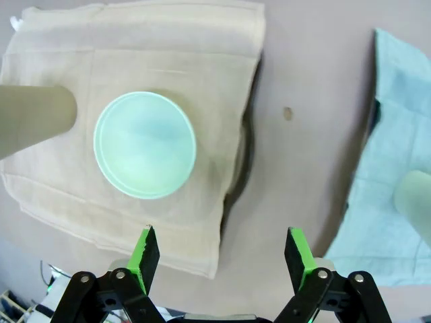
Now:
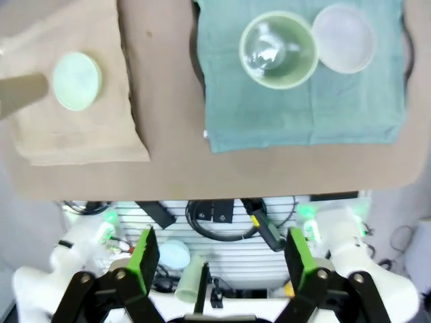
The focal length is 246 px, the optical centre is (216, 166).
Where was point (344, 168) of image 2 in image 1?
[405, 304]
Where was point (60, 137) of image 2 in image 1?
[78, 204]
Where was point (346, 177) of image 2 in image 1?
[402, 311]
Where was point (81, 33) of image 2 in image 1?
[170, 59]
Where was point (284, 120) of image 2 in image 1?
[392, 267]
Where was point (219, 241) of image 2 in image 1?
out of view
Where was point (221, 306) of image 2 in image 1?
out of view
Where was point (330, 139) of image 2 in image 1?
[411, 283]
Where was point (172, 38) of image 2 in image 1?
[319, 135]
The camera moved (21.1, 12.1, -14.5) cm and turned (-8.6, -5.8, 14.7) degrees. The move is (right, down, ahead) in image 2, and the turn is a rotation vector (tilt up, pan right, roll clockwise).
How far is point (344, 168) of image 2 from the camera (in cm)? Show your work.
Match in image 1: (405, 304)
Lens distortion: too large to triangulate
Depth by eye ≈ 47.3 cm
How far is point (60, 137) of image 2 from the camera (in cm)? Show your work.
Match in image 1: (78, 204)
Lens distortion: too large to triangulate
Depth by eye ≈ 49.7 cm
